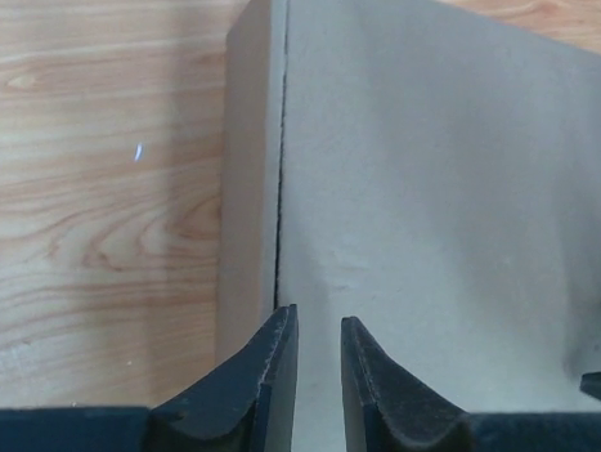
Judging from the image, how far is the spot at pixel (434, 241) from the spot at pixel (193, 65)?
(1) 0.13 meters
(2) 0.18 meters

(1) 0.13 meters

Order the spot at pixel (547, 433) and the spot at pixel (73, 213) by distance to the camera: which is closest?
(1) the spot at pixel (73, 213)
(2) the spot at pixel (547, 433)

(2) the spot at pixel (547, 433)

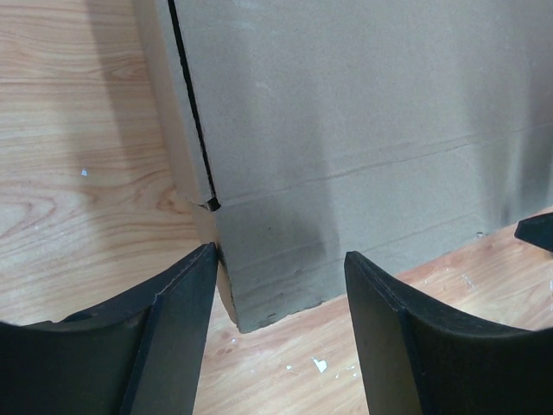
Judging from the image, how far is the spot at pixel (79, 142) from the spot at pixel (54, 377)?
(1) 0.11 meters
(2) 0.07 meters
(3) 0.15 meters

(3) 0.15 meters

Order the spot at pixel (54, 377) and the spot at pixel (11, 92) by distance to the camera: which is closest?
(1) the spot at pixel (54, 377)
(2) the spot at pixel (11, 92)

(1) the spot at pixel (54, 377)

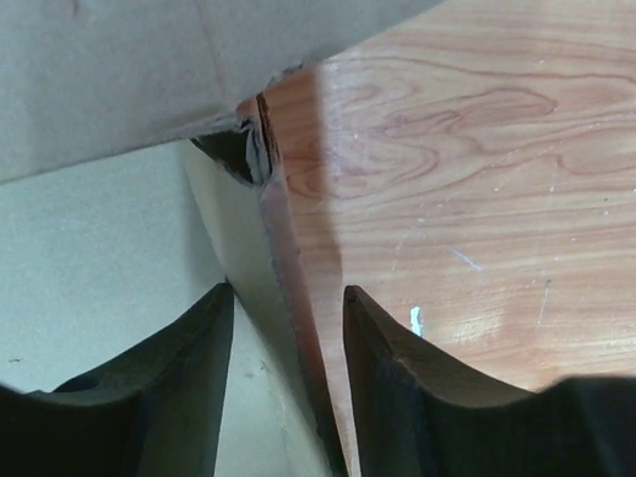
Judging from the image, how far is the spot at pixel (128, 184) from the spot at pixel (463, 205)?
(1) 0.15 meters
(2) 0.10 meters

(2) 0.10 meters

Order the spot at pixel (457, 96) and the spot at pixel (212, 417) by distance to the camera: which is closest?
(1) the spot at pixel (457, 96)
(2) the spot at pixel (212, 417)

(2) the spot at pixel (212, 417)

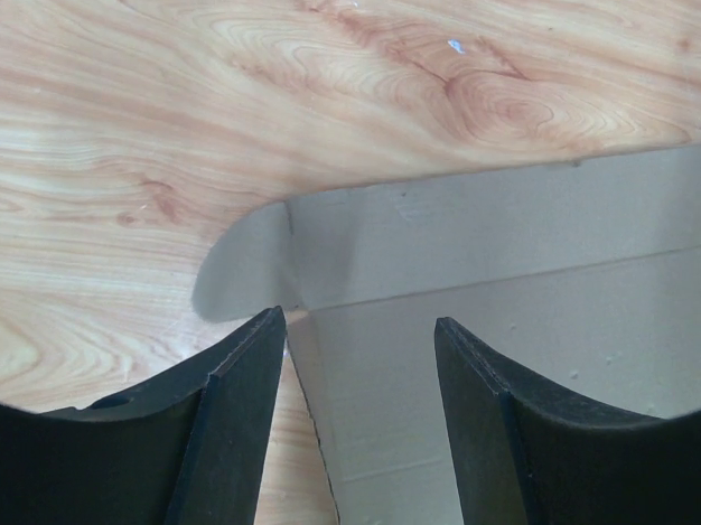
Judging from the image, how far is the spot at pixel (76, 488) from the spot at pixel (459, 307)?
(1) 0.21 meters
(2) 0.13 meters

(1) 0.21 meters

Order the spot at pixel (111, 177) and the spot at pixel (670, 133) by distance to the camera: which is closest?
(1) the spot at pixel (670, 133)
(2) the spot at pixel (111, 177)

(2) the spot at pixel (111, 177)

